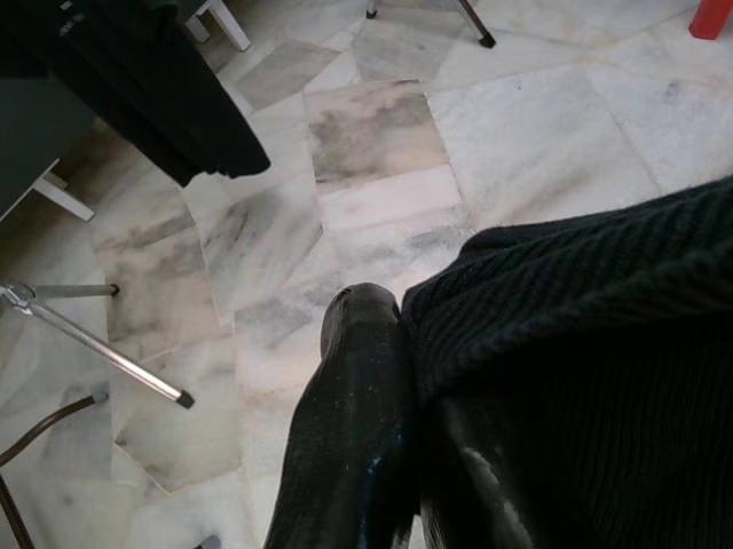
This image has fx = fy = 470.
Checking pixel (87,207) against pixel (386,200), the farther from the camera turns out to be pixel (87,207).
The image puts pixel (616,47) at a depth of 87.2 cm.
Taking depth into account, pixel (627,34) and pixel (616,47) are 3.3 cm apart.
